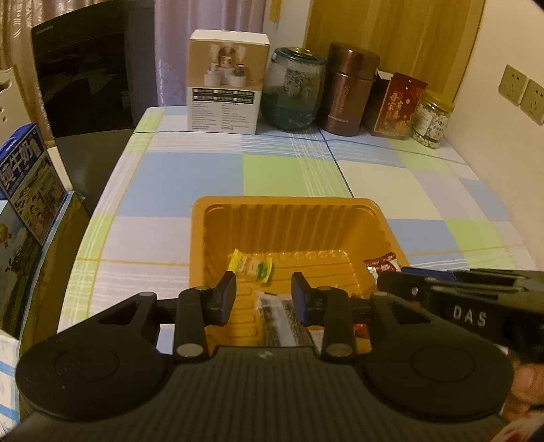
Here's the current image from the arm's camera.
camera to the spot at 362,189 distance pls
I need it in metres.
0.413 m
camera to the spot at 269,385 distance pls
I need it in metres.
0.049 m
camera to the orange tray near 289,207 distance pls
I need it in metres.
0.269 m
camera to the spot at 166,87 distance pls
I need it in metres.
1.209 m
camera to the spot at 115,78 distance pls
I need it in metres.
0.484 m
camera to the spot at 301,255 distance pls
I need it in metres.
0.305 m
